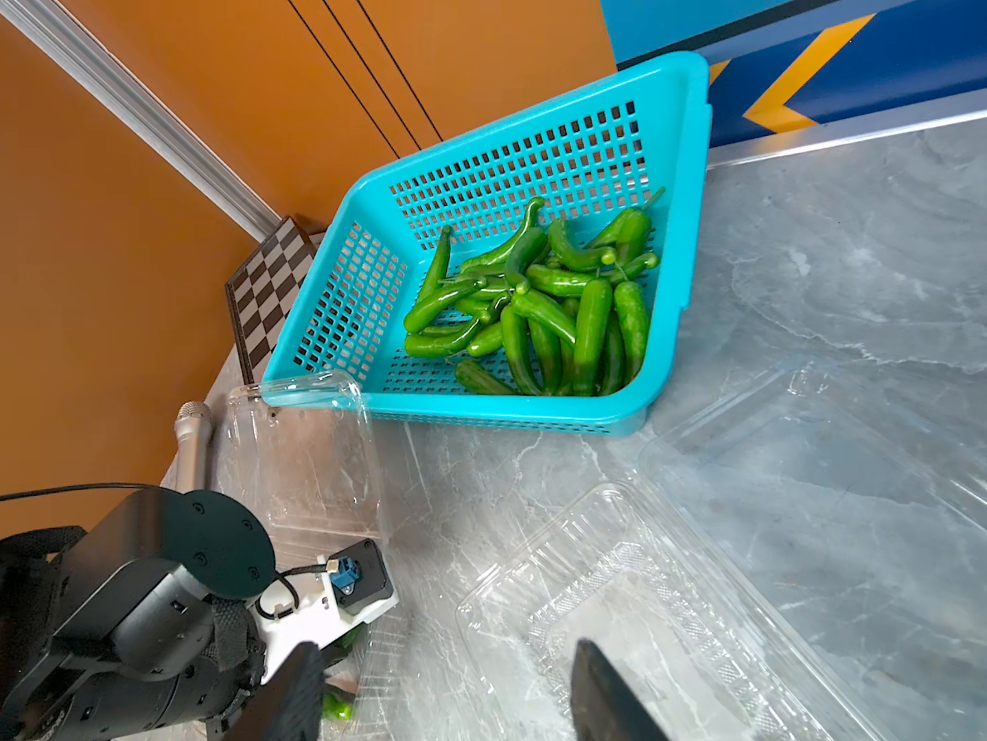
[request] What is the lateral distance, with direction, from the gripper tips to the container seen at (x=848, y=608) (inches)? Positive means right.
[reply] 7.9
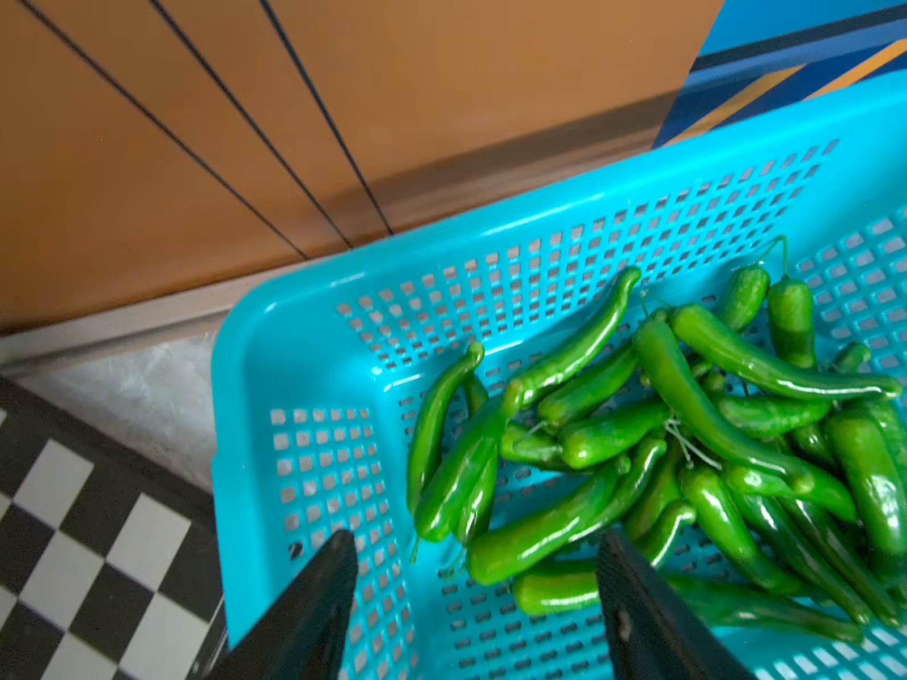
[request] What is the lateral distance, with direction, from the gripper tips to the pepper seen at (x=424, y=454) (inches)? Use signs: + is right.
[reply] -1.3
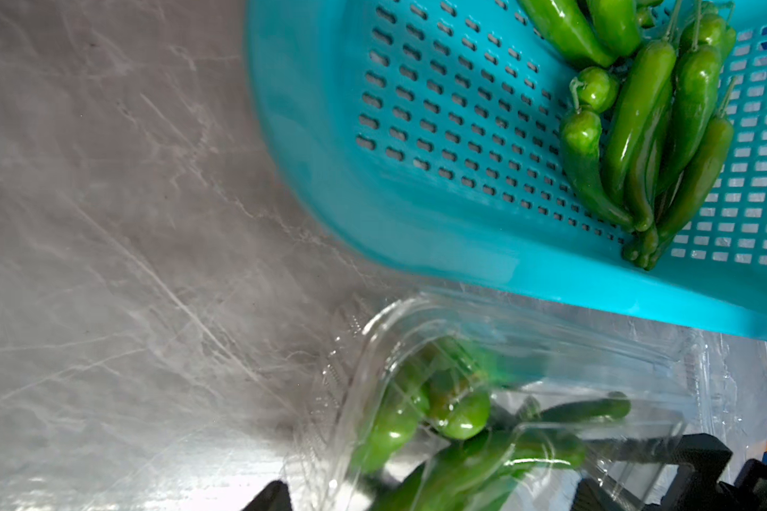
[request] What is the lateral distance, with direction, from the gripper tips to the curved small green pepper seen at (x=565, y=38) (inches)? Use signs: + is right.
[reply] 2.8
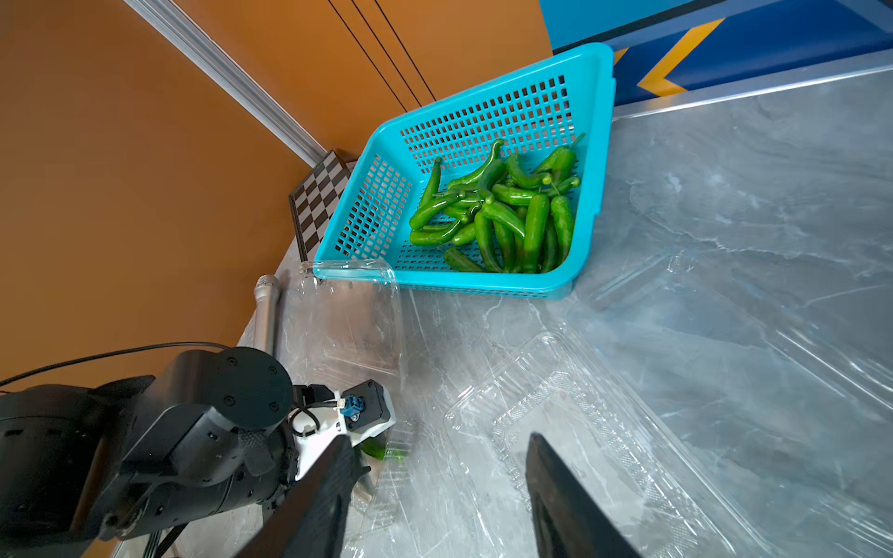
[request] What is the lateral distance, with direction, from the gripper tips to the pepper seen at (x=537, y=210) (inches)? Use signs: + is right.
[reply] 4.1
